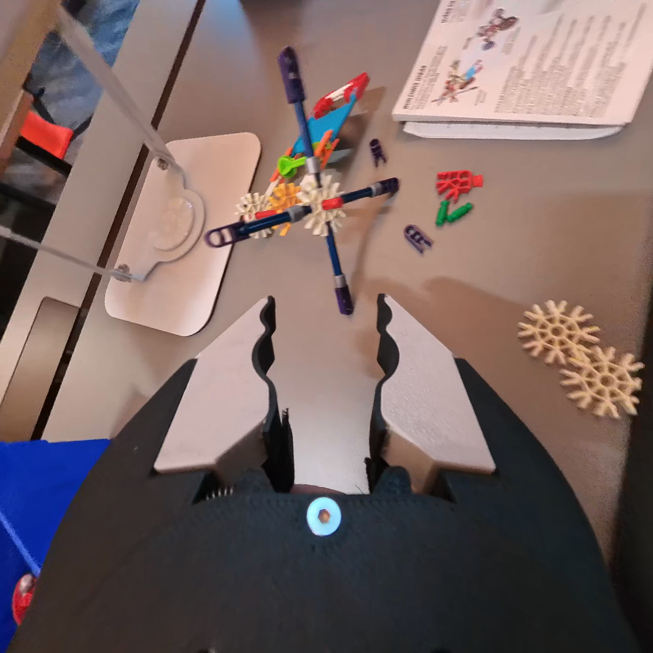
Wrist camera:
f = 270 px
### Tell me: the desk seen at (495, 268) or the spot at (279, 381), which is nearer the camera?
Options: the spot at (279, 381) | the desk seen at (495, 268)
the desk seen at (495, 268)

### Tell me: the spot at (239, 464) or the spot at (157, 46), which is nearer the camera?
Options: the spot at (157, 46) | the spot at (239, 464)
the spot at (239, 464)

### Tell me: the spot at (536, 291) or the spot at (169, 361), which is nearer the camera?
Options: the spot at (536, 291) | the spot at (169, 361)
the spot at (536, 291)

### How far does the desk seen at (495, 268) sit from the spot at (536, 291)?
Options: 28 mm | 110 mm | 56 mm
28 mm

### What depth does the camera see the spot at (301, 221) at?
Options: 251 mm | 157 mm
251 mm

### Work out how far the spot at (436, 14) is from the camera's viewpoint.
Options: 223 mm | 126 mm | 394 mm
223 mm

